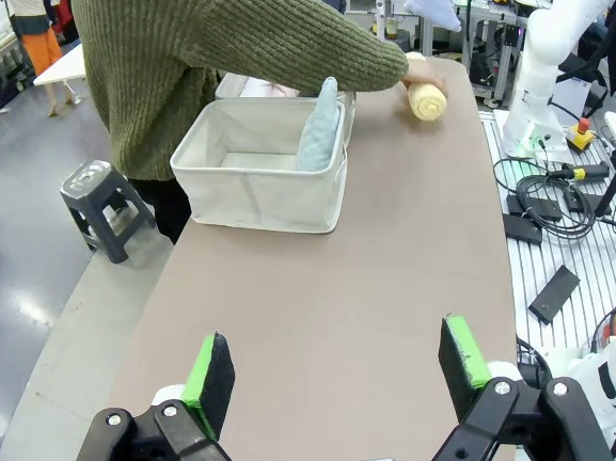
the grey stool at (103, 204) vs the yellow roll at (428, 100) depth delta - 0.841m.
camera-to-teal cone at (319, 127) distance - 0.644m.
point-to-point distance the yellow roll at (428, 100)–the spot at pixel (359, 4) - 3.685m.
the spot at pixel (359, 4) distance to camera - 3.745m.
